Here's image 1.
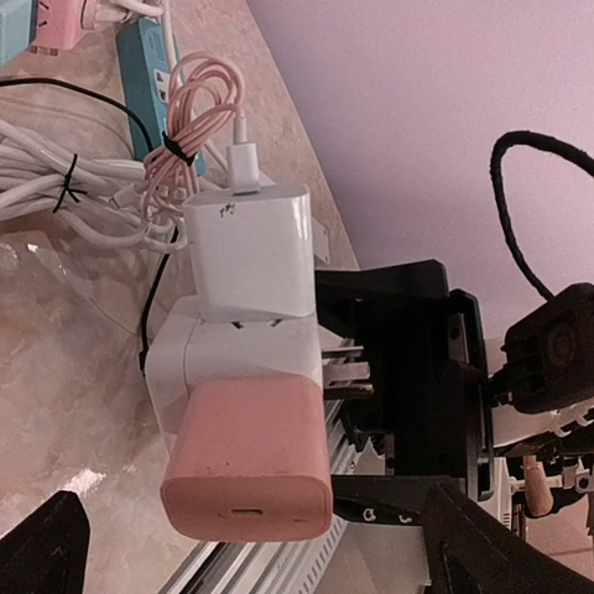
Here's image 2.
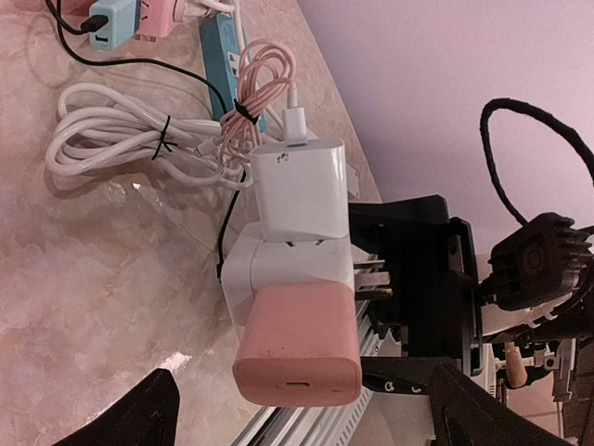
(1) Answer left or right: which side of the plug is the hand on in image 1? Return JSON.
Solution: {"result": "right"}
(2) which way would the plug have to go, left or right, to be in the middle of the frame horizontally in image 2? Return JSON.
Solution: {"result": "right"}
